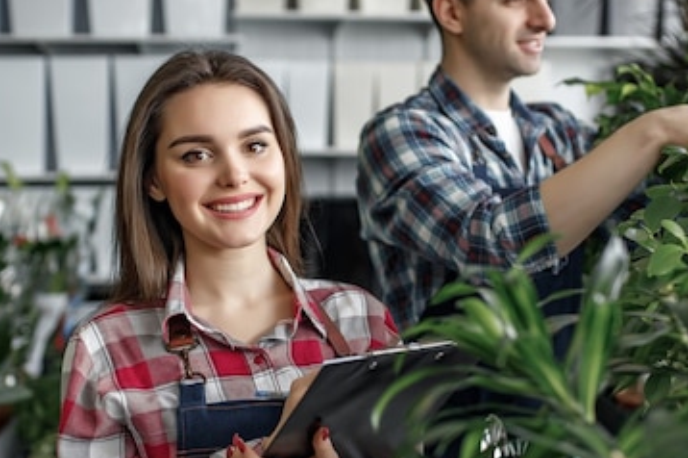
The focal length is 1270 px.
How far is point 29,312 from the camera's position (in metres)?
3.02

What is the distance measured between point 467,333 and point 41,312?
8.75 feet

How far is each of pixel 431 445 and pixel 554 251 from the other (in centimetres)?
34

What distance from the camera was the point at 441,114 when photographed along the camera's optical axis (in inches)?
84.3

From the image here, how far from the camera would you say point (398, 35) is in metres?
5.46

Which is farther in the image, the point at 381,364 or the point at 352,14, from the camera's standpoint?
the point at 352,14

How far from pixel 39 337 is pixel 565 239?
6.08 feet

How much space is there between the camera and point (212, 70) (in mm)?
1510

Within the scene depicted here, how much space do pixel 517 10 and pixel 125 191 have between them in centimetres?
90

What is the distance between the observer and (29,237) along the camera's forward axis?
3.86m

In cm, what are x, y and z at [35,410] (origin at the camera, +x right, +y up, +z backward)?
(-75, -44, -305)

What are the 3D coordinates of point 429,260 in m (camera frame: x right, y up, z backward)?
(0.14, -0.05, -2.04)

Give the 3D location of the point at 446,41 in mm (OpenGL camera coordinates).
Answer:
(181, 330, -2252)

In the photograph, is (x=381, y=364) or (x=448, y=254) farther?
(x=448, y=254)

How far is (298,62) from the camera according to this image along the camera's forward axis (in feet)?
16.8

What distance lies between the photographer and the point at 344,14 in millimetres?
5161

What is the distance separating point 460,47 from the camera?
221 centimetres

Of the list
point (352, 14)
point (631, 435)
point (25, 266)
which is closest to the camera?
point (631, 435)

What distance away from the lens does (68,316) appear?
365cm

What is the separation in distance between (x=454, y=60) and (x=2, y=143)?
3433mm

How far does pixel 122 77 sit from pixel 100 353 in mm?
3939

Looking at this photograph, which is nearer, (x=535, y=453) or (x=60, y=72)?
(x=535, y=453)

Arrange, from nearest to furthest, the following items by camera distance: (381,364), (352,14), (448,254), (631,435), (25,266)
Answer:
(631,435) < (381,364) < (448,254) < (25,266) < (352,14)
